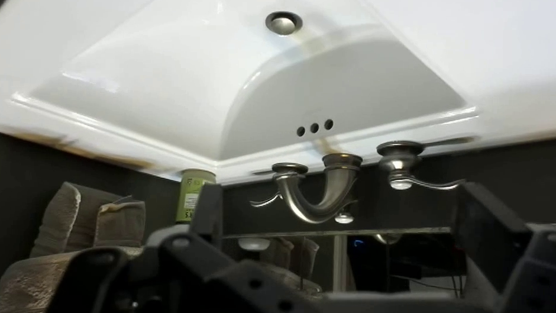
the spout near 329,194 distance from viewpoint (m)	0.637
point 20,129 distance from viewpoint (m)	0.638
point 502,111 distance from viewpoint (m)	0.500
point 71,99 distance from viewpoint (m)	0.579
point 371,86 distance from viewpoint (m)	0.585
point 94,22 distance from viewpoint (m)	0.382
